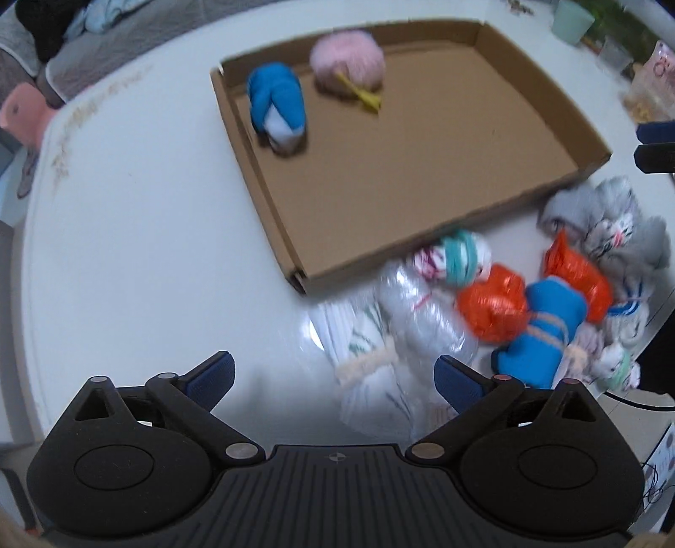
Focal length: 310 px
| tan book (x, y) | not visible |
| shallow cardboard box pixel | (x=422, y=177) |
| 3D distance between the white table at (x=127, y=236) and the spot at (x=259, y=164) | 0.131 meters |
